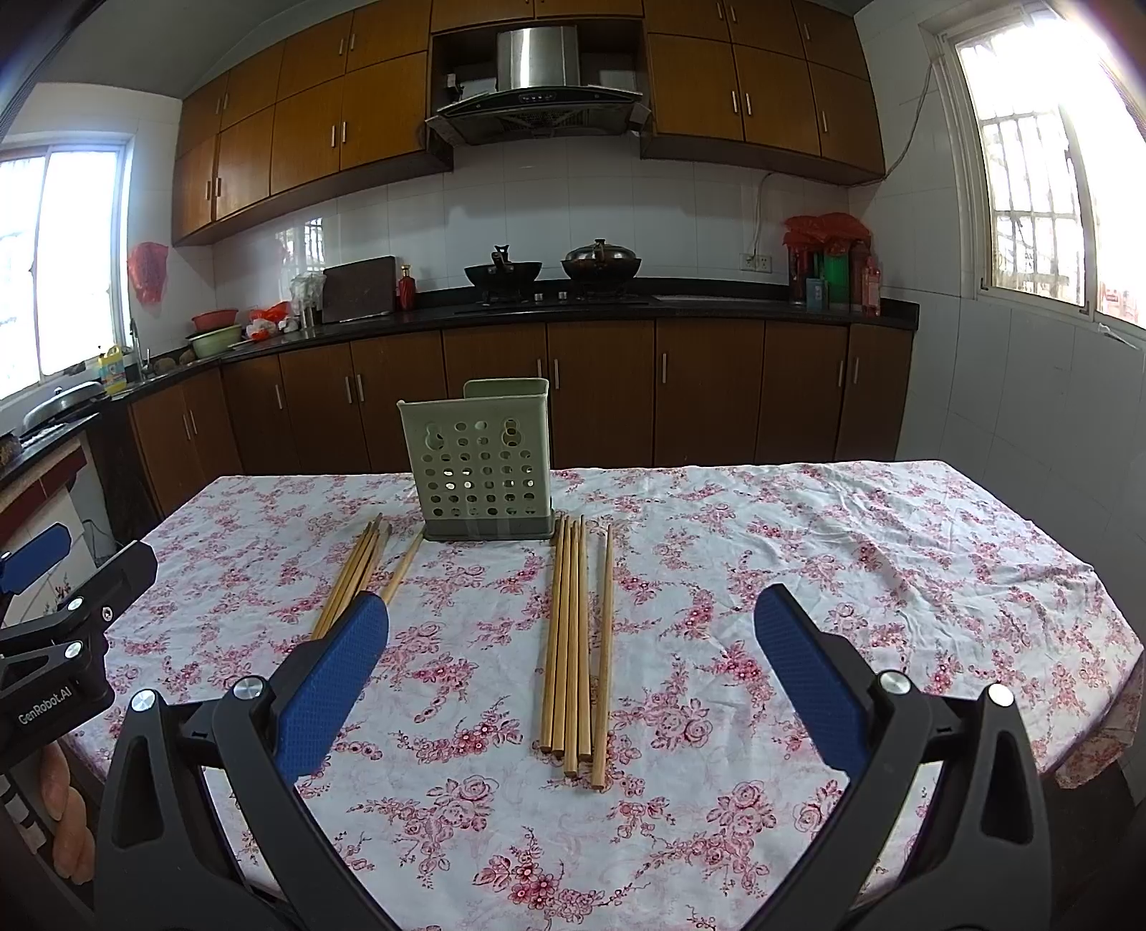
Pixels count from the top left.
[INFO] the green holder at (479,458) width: 129 mm
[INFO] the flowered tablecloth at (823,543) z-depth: 384 mm
